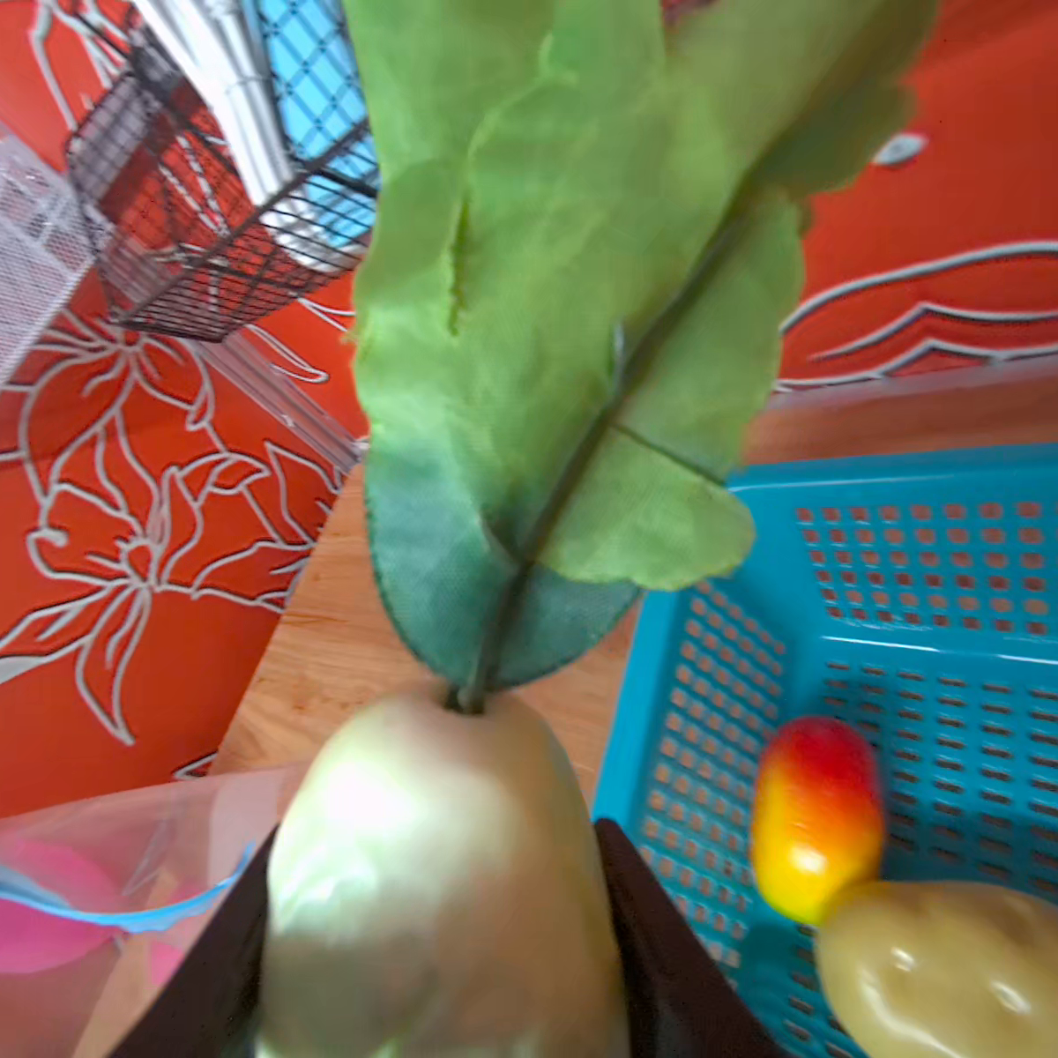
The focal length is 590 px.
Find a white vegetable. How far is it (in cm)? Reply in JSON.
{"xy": [441, 927], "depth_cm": 5.9}
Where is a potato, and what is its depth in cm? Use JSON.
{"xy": [957, 967], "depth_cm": 19.7}
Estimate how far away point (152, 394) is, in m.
0.664
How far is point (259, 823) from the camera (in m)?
0.210
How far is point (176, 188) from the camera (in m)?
0.518
